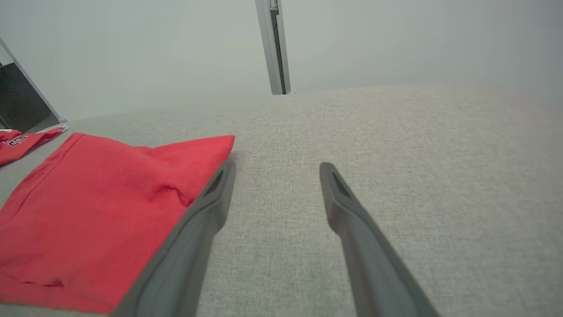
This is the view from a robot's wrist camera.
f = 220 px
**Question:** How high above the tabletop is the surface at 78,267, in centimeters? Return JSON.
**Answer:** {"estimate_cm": 1.5}

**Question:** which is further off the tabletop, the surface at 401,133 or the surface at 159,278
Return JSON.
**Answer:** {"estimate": "surface at 159,278"}

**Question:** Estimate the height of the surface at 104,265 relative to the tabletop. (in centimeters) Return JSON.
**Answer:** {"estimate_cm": 1.6}

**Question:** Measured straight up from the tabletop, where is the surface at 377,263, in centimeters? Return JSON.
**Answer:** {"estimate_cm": 9.0}

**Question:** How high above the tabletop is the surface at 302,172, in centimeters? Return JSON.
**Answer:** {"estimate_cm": 0.0}

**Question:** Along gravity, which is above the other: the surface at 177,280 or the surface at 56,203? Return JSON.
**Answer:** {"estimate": "surface at 177,280"}

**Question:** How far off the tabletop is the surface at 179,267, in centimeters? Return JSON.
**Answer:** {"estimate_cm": 10.0}

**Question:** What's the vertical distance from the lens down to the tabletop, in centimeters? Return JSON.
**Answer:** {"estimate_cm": 15.7}

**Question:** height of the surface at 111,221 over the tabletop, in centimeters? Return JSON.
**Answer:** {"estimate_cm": 2.4}

